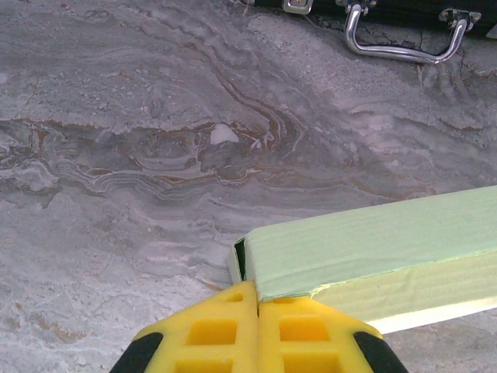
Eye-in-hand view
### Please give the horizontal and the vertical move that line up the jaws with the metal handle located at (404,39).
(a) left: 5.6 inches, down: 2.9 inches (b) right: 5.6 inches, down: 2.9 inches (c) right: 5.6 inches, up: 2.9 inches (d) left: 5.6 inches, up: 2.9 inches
c

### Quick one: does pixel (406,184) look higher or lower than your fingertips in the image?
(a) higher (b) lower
a

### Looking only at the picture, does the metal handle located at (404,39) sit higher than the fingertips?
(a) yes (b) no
a

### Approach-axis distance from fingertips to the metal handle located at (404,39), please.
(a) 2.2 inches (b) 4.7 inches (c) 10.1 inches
c

